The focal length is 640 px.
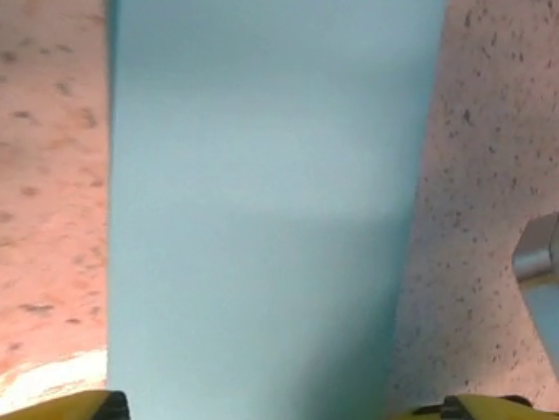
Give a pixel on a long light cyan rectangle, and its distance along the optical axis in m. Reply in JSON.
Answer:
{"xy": [259, 207], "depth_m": 0.173}

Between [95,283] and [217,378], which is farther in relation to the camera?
[217,378]

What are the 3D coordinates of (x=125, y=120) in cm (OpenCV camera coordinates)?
(-3.5, -2.0, 14.5)

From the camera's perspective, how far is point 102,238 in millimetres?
148

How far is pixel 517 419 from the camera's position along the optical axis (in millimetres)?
81

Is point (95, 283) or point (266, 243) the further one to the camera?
point (266, 243)

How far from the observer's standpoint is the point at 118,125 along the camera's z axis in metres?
0.144

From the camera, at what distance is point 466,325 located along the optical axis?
24.4cm

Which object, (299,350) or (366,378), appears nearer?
(299,350)

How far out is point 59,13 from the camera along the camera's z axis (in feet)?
0.430

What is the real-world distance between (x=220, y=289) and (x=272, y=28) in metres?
0.070

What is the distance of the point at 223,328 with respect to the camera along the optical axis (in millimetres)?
175

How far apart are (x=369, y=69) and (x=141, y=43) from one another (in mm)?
72

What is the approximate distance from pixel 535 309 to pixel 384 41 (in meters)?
0.089

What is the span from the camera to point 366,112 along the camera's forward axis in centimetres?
18.9

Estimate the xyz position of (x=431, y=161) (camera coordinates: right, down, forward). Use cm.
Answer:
(5.1, -1.6, 21.2)

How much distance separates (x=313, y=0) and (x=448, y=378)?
0.151 metres

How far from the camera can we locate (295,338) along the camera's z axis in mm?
192
